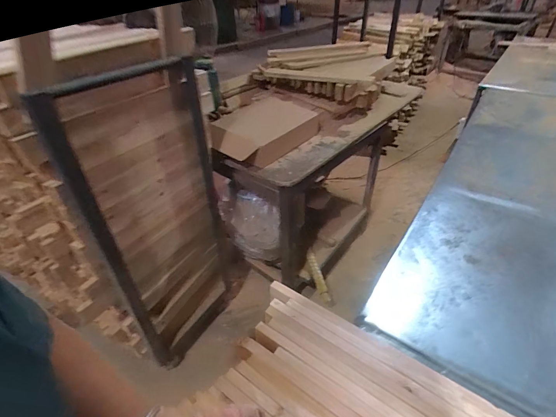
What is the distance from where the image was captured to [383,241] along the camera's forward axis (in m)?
2.063

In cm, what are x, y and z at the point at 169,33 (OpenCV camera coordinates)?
(-28.7, -46.2, 82.3)

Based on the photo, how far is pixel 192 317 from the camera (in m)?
1.326

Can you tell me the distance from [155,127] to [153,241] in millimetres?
373

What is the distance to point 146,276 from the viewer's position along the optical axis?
1.028 m

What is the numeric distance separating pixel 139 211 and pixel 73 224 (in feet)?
0.611

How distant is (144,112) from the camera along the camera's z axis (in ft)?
2.750

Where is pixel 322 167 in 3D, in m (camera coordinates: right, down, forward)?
(0.163, -0.148, 1.135)

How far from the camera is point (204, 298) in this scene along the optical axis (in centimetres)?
135.7

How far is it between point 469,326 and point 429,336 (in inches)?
3.52

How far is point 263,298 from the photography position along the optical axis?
161.7 cm

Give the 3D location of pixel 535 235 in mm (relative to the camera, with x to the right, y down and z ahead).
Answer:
(704, 75, 853)

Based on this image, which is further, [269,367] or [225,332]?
[225,332]

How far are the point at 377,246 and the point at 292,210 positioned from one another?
107.7 cm

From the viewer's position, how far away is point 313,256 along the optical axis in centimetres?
150.1

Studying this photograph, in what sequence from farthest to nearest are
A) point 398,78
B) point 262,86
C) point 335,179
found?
point 335,179, point 398,78, point 262,86

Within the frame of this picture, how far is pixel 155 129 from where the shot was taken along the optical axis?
0.881m

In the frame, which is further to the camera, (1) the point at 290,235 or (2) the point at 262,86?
(2) the point at 262,86

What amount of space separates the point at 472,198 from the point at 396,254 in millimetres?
405

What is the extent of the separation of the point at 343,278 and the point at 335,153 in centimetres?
82.2

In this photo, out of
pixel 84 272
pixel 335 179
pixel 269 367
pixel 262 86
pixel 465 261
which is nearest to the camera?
pixel 269 367

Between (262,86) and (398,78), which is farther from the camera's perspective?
(398,78)

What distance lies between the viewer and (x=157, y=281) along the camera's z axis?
3.541 feet
